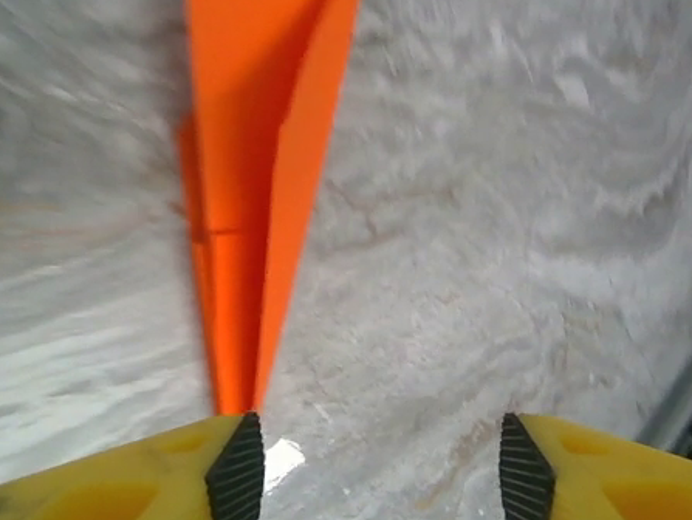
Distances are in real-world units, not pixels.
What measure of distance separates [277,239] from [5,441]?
10.0 centimetres

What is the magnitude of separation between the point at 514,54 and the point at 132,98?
216 millimetres

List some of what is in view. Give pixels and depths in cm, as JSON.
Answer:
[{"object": "paper plane", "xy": [260, 140], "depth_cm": 21.8}]

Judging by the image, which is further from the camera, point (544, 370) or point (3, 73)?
point (544, 370)

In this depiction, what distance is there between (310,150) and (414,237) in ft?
0.230

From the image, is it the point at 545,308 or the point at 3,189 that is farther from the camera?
the point at 545,308

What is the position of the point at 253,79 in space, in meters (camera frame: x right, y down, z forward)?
(-0.033, -0.065, 0.216)

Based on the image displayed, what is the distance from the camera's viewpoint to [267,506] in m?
0.223

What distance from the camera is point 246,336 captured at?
21.4 cm

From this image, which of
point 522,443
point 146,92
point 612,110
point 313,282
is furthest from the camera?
point 612,110

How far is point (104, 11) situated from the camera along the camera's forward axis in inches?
7.93

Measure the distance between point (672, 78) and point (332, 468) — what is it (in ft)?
1.272

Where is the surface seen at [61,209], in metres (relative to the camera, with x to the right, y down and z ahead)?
(-0.088, -0.016, 0.190)

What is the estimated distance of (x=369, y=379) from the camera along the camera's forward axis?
253mm

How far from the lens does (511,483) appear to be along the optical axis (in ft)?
0.303

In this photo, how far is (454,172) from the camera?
0.292m

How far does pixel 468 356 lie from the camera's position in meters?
0.287

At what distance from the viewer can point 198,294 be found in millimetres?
212
